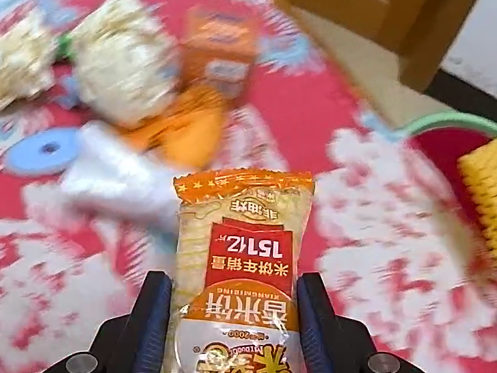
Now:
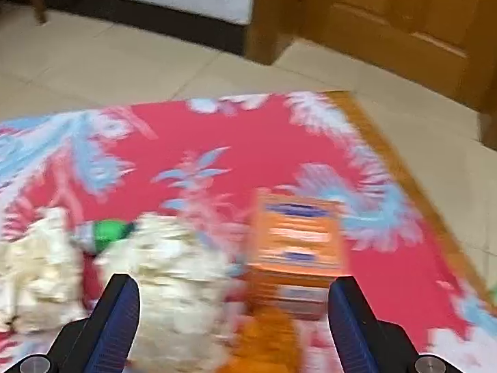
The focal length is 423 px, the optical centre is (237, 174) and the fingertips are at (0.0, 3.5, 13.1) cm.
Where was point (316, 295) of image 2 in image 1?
[235, 73]
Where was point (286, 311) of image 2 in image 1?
[212, 87]
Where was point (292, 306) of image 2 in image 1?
[216, 85]
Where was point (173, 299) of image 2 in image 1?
[129, 45]
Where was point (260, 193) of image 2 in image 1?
[192, 9]
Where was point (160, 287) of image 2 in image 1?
[120, 36]
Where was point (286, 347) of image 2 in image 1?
[213, 102]
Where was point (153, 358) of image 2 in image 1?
[111, 87]
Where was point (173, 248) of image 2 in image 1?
[131, 9]
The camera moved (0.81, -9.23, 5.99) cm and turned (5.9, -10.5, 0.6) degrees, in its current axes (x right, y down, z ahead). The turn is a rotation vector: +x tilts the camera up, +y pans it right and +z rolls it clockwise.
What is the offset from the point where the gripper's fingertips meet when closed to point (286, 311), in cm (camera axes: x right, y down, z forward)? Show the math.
In image 1: (212, 87)
Lens distortion: small
Corrected for the turn = (212, 87) rotated by (-5.9, 10.5, -0.6) degrees = (289, 131)
Shift in y = 131 - 311 = -180 px
Pixels from centre = 131 - 174 = -43 px
Depth = (focal length * move down - pixels from centre * move ahead) / shift = (423 * (-9.23) - (-43) * 5.99) / (-180) = (-3904.29 - (-257.57)) / (-180) = -3646.72 / (-180) = 20.3 cm
Right of the camera ≈ 2.5 cm
Down from the camera ≈ 6.8 cm
Offset = (right, down, depth) - fingertips = (2.5, 6.8, 20.3) - (0.0, 3.5, 13.1) = (2.5, 3.3, 7.2) cm
Between the fingers? no
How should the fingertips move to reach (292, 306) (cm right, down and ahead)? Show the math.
In image 1: (216, 85)
Lens distortion: small
Corrected for the turn = (216, 85) rotated by (-5.9, 10.5, -0.6) degrees = (293, 129)
Shift in y = 129 - 306 = -177 px
Pixels from centre = 129 - 174 = -45 px
Depth = (focal length * move down - pixels from centre * move ahead) / shift = (423 * (-9.23) - (-45) * 5.99) / (-177) = (-3904.29 - (-269.55)) / (-177) = -3634.74 / (-177) = 20.5 cm
Right of the camera ≈ 2.8 cm
Down from the camera ≈ 6.6 cm
Offset = (right, down, depth) - fingertips = (2.8, 6.6, 20.5) - (0.0, 3.5, 13.1) = (2.8, 3.1, 7.4) cm
Between the fingers? no
